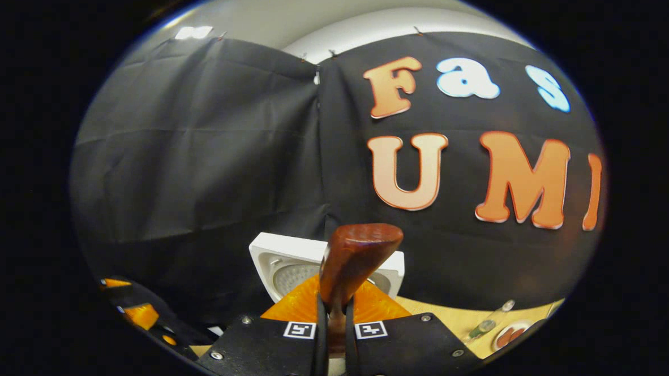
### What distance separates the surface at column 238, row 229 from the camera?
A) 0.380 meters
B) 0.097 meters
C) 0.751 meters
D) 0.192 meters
A)

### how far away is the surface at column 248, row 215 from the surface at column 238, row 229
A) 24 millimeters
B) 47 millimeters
B)

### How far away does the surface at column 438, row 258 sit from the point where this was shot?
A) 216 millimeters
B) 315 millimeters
B)

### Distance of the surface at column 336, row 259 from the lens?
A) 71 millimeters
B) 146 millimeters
A)

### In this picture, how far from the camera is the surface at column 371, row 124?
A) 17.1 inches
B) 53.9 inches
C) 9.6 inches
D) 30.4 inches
A)

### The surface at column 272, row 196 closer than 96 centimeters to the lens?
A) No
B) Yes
B)

